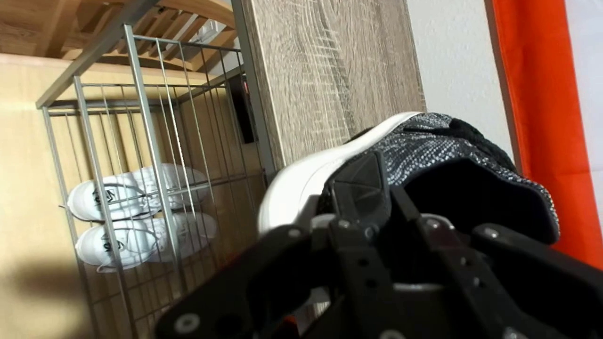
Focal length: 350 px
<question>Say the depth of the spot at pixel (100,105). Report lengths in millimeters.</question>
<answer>751</answer>
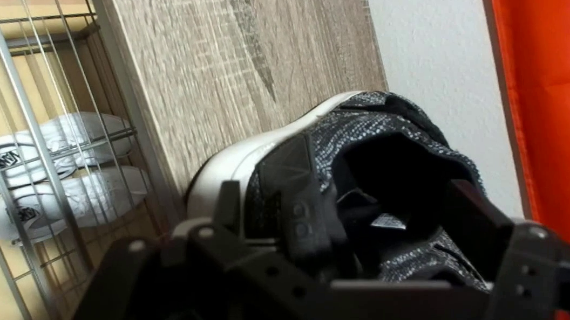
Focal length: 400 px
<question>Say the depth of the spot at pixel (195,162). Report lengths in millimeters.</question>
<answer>245</answer>
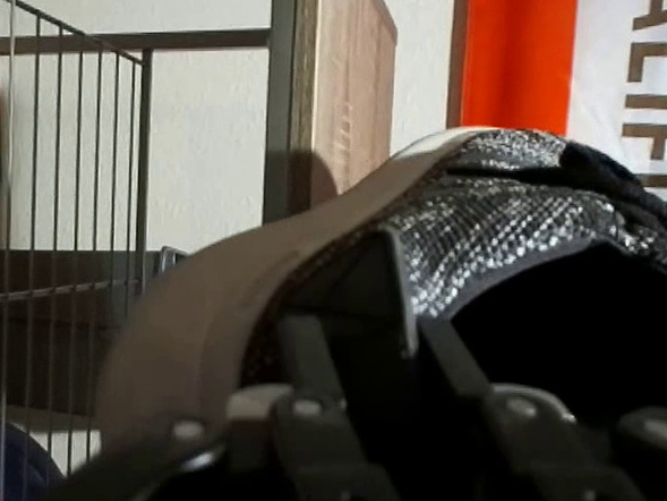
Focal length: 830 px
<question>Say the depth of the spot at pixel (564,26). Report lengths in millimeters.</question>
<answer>998</answer>
